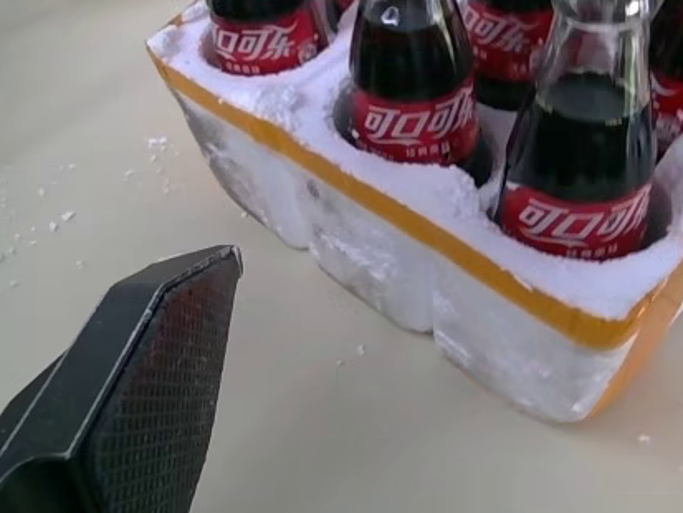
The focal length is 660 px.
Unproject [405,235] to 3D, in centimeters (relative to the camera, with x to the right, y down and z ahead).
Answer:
(2.3, -0.7, 23.2)

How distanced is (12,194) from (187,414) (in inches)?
14.91

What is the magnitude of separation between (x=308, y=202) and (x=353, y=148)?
4.4cm

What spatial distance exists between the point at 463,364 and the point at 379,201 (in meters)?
0.089

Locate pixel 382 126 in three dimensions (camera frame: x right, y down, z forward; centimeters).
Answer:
(1.5, -4.7, 23.7)

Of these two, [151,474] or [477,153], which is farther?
[477,153]

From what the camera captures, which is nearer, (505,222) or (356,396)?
(505,222)

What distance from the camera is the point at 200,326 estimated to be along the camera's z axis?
8.6 cm

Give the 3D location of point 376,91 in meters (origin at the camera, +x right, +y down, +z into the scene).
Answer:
(0.012, -0.058, 0.230)

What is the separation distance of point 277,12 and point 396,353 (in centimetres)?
15.9

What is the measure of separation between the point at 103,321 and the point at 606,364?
6.91 inches

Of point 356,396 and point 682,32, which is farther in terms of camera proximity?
point 356,396

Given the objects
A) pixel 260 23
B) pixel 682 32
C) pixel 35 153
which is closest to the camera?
pixel 682 32

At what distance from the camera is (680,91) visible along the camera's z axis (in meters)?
0.224

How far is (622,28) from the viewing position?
6.37 inches

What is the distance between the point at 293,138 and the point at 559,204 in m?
0.105

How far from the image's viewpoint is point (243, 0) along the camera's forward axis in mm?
267

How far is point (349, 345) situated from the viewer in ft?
1.015

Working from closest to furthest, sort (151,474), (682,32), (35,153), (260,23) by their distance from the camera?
1. (151,474)
2. (682,32)
3. (260,23)
4. (35,153)

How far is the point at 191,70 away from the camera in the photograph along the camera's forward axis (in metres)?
0.287

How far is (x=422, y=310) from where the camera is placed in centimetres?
27.5

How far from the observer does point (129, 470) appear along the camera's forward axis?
0.215 feet

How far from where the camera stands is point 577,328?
0.190 meters
